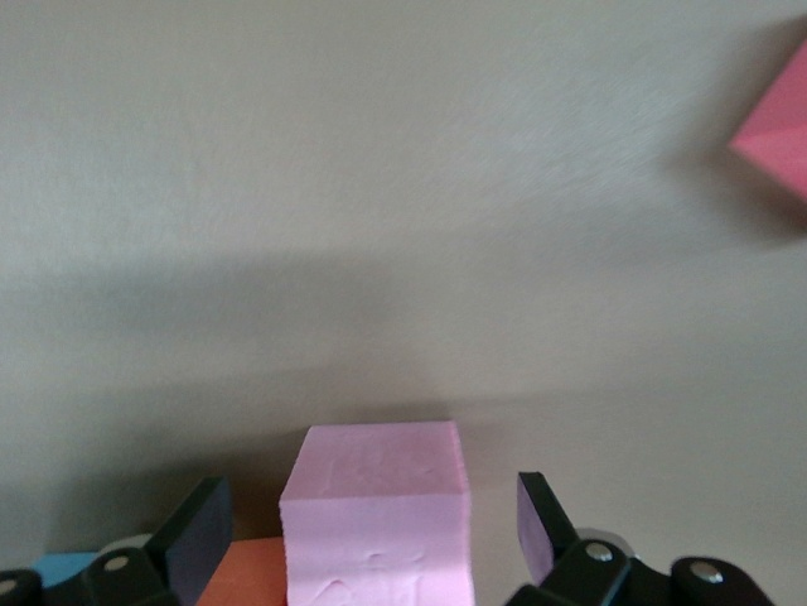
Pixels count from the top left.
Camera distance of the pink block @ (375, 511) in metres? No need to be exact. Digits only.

0.15

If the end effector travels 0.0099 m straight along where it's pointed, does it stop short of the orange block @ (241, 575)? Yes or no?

Yes.

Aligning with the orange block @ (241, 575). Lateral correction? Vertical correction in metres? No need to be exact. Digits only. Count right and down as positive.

(-0.05, 0.05)

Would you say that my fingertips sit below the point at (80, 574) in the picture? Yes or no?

No.

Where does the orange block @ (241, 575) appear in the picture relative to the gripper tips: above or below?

Below.

